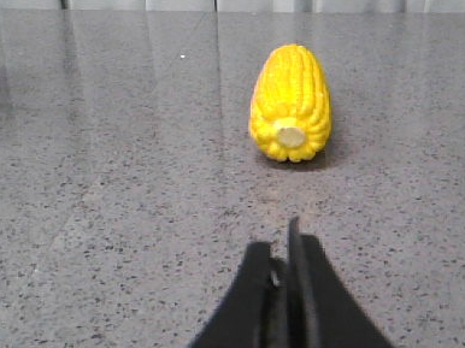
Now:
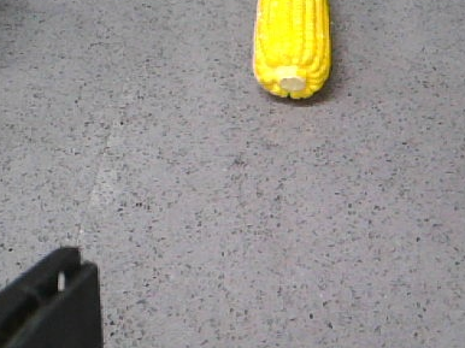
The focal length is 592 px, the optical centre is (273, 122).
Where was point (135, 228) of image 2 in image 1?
[101, 267]
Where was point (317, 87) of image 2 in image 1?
[317, 145]
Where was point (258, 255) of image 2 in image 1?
hidden
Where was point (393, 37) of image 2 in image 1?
[396, 125]
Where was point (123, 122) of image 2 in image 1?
[104, 183]
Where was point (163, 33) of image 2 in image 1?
[157, 122]
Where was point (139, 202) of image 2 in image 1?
[110, 246]
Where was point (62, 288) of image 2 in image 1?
on the gripper
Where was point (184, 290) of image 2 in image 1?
[154, 325]
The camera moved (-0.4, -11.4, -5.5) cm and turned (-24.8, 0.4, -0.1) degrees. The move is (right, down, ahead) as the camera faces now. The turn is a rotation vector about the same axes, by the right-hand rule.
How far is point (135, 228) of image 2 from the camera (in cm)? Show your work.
Same point in image 1: (101, 267)
Lens distortion: small
Corrected for the turn = (101, 267) rotated by (24.8, -0.4, 0.1) degrees = (98, 6)
Shift in y = 6 - 228 = -222 px
Pixels from centre = 6 - 122 = -116 px
Depth = (focal length × move down - pixels from centre × move ahead) / shift = (592 × (-11.4) - (-116) × (-5.5)) / (-222) = (-6748.8 - 638) / (-222) = -7386.8 / (-222) = 33.3 cm
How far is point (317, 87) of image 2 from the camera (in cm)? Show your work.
Same point in image 1: (317, 145)
Lens distortion: small
Corrected for the turn = (317, 145) rotated by (24.8, -0.4, 0.1) degrees = (316, -124)
Shift in y = -124 - 87 = -211 px
Pixels from centre = -124 - 122 = -246 px
Depth = (focal length × move down - pixels from centre × move ahead) / shift = (592 × (-11.4) - (-246) × (-5.5)) / (-211) = (-6748.8 - 1353) / (-211) = -8101.8 / (-211) = 38.4 cm
